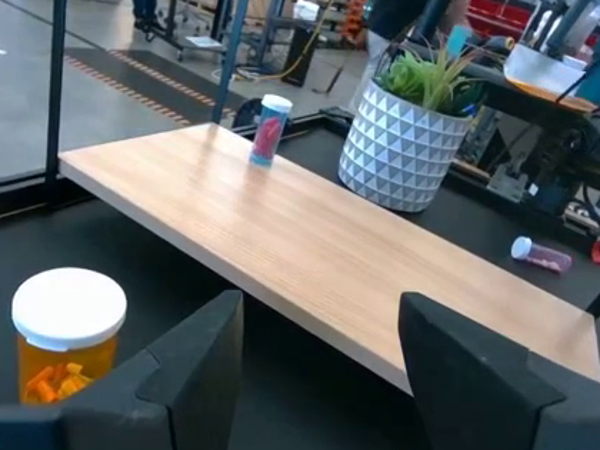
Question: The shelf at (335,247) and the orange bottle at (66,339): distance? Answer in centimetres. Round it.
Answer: roughly 22 centimetres

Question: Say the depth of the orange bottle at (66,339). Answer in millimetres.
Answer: roughly 174 millimetres

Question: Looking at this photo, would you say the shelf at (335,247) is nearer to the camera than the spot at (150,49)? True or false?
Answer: true

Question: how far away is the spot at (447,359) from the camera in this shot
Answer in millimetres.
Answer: roughly 82 millimetres

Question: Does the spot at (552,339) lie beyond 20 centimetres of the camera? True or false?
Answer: true

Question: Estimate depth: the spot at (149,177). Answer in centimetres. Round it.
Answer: roughly 36 centimetres

